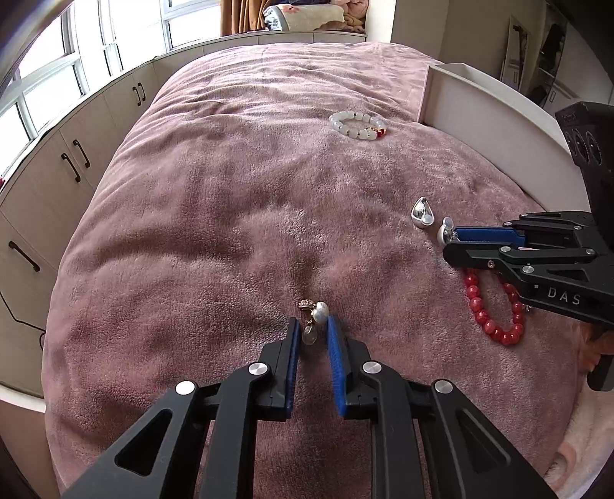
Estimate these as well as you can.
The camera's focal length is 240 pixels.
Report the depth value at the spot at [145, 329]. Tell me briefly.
The distance from the camera to the spot at [145, 329] is 0.106 m.
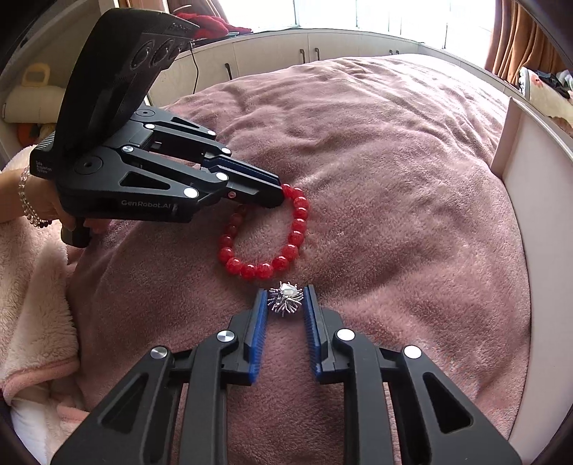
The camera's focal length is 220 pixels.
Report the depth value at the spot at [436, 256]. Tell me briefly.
The distance from the camera to the spot at [436, 256] is 0.112 m.
